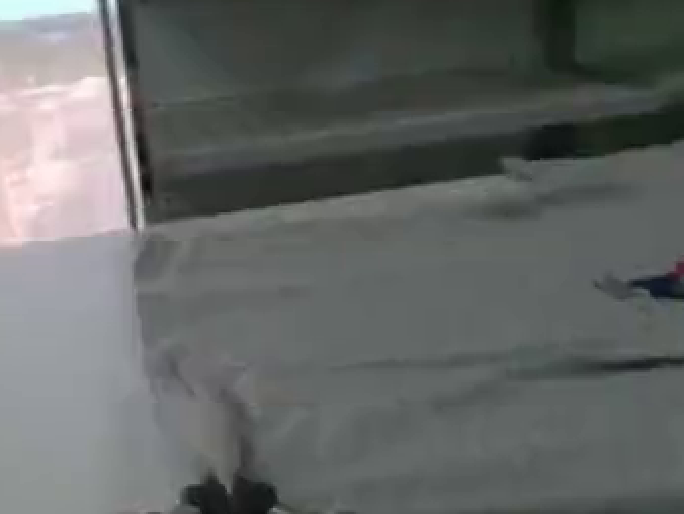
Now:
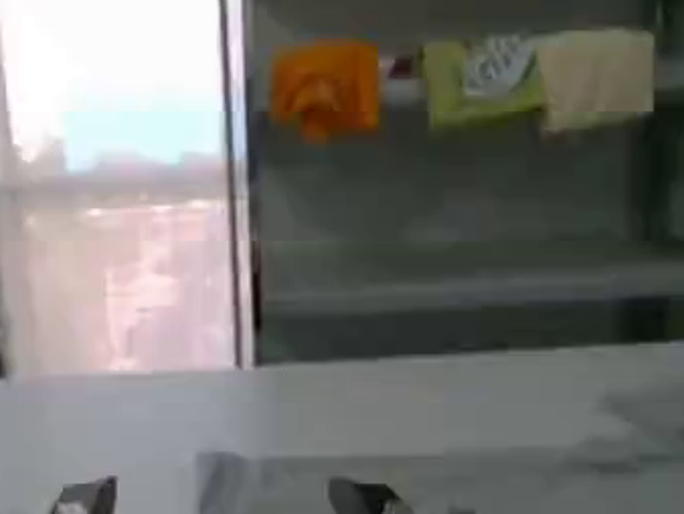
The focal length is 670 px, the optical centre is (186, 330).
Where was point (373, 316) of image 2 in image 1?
[275, 174]
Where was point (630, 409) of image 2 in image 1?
[584, 235]
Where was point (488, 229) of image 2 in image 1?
[392, 68]
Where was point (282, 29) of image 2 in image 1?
out of view
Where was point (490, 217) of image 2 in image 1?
[394, 54]
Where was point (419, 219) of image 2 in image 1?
[319, 60]
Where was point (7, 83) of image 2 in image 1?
out of view
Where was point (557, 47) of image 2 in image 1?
out of view
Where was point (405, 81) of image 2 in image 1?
out of view
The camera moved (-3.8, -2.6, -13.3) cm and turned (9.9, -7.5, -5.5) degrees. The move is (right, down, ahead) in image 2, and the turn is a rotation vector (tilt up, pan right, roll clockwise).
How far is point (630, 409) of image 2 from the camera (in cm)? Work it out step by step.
Same point in image 1: (584, 235)
Lens distortion: small
With the camera's turn undone = (584, 235) rotated by (-9.9, 7.5, 5.5) degrees = (713, 394)
Parallax in x = 713 - 630 = 83 px
Pixels from centre = 713 - 186 = 527 px
Depth = (focal length * move right - pixels from centre * move ahead) / parallax = (670 * (-3.8) - 527 * (-13.3)) / 83 = (-2546 - (-7009.1)) / 83 = 4463.1 / 83 = 53.8 cm
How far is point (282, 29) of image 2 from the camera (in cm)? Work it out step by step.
Same point in image 1: out of view, so can't triangulate
Depth: about 148.0 cm
